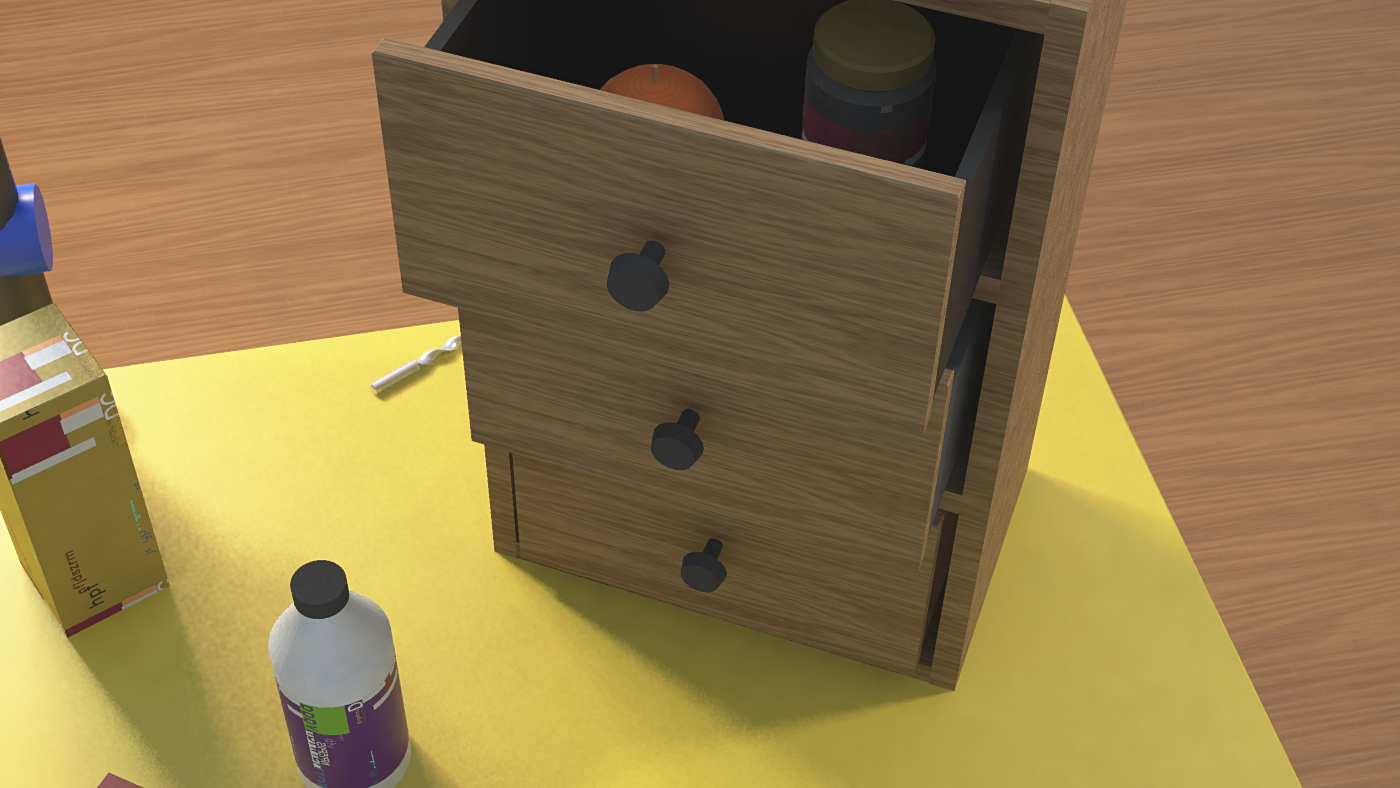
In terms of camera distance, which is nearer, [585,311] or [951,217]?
[951,217]

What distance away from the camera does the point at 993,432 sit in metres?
1.054

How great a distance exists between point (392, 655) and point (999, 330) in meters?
0.384

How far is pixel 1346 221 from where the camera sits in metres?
2.529

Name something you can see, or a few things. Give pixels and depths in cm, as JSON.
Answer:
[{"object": "box", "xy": [70, 477], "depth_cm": 115.9}, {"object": "bottle", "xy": [339, 683], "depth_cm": 108.0}]

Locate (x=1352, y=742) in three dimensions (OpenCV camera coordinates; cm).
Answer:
(65.7, 35.1, 200.2)

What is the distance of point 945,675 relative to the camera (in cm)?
122.1

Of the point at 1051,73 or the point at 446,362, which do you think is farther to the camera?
the point at 446,362

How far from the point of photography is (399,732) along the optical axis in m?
1.153

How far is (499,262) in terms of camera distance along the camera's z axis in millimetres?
921

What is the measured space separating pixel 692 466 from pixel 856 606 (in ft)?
0.581

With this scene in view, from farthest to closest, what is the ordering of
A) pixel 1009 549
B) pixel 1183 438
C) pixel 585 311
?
pixel 1183 438
pixel 1009 549
pixel 585 311

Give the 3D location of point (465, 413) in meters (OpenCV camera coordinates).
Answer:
(-0.163, 0.014, 1.378)

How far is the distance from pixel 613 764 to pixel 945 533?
9.52 inches

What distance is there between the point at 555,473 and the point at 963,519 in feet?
0.818

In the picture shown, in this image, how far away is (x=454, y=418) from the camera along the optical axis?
1.375 m

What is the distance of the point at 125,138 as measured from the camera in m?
2.599

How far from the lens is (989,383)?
1.029m
